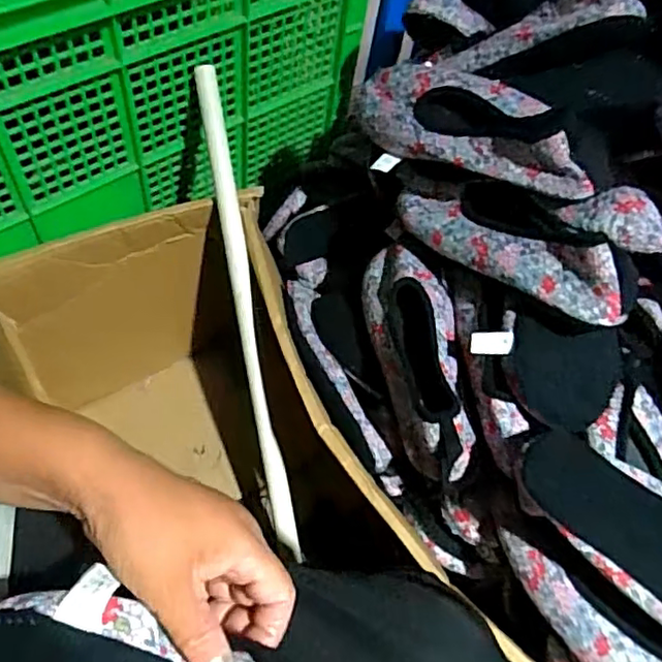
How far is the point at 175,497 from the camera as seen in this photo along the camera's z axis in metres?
0.328

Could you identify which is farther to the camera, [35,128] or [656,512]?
[35,128]

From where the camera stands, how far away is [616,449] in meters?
0.552

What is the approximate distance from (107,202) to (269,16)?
290mm

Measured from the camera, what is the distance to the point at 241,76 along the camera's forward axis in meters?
0.746

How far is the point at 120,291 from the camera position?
0.755m

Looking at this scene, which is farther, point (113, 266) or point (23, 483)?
point (113, 266)

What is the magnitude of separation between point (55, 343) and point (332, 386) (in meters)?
0.361

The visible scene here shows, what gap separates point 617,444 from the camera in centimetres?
55.4

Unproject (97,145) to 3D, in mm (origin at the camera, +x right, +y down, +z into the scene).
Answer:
(-265, -210, 673)

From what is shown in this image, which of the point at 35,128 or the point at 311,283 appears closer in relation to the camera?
the point at 35,128

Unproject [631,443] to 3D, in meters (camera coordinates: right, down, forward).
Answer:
(0.253, 0.094, 0.555)

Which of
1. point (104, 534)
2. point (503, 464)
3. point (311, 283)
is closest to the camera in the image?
point (104, 534)

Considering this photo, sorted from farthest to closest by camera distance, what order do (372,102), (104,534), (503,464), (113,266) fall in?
(113,266)
(372,102)
(503,464)
(104,534)

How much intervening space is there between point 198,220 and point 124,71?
178mm

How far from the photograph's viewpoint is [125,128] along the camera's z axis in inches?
26.73

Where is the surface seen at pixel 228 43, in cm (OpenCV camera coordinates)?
(-12.0, -33.0, 69.2)

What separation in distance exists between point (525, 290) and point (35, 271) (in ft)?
1.640

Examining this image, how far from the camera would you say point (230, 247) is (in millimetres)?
721

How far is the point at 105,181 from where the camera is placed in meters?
0.710

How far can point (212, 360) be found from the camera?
0.902 m

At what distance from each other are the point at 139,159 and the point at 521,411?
0.507 meters

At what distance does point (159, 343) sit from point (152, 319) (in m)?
0.051
